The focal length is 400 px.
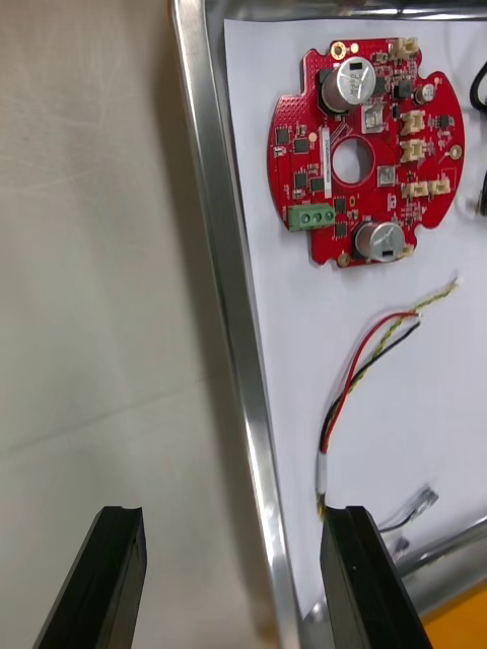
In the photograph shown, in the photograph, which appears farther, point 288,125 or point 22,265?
point 288,125

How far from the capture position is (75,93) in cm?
13.6

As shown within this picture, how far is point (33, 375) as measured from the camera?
15.2cm

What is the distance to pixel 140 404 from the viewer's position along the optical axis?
17.1cm

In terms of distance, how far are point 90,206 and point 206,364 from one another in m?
0.080

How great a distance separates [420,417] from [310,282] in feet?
0.387

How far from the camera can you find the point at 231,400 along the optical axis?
18.7cm

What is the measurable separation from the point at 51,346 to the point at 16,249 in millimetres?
37

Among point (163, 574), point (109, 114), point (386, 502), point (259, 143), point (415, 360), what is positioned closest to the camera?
point (109, 114)

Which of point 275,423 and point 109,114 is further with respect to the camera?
point 275,423

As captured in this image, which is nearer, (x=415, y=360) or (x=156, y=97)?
(x=156, y=97)

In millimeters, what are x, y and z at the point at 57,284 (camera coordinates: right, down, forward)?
(-66, -15, 148)

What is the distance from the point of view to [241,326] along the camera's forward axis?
0.533 ft

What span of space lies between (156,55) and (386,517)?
0.272 metres

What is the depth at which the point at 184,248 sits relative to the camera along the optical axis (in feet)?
0.531

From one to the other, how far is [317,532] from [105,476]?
0.131 m

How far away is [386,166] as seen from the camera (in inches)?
7.26

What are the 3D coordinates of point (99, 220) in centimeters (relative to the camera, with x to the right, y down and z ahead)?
(-5.0, -3.8, 14.8)

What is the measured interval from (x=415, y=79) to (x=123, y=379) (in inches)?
7.23

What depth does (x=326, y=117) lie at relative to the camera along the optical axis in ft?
0.553

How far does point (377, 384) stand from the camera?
0.719 ft

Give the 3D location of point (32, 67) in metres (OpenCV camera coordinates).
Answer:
(-0.066, -0.084, 0.130)

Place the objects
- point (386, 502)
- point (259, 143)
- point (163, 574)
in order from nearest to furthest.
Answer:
point (259, 143)
point (163, 574)
point (386, 502)
